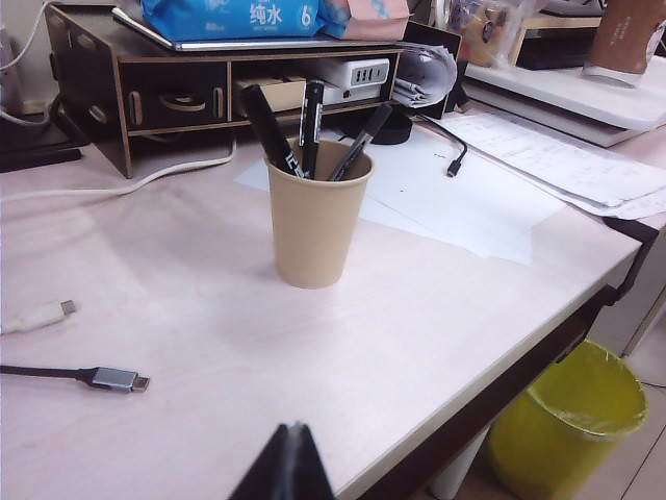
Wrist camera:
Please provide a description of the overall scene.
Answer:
A pale desk holds a tan paper cup containing several dark pens, with cable connectors lying to the left and sheets of paper behind it. A dark wooden organizer with packages on top stands at the back of the desk. A yellow waste bin sits on the floor at the lower right.
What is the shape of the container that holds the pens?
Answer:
A tapered cylinder, wider at the top
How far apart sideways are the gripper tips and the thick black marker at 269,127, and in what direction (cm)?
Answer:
3.8 centimetres left
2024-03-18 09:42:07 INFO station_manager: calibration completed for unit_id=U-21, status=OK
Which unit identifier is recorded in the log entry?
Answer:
U-21
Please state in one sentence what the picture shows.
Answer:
The picture shows a cluttered desk with a paper cup of pens, loose cables, papers and a wooden desk organizer.
